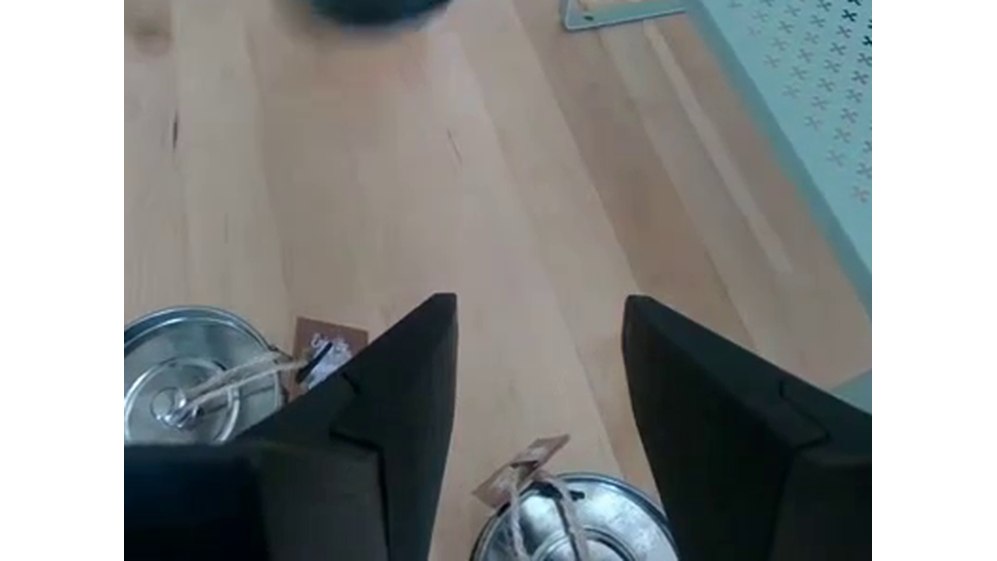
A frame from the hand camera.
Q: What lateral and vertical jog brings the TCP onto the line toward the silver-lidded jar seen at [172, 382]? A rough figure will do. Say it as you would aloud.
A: left: thirteen centimetres; down: eight centimetres
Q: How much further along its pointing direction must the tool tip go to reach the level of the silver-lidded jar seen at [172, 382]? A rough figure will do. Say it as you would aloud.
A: nine centimetres
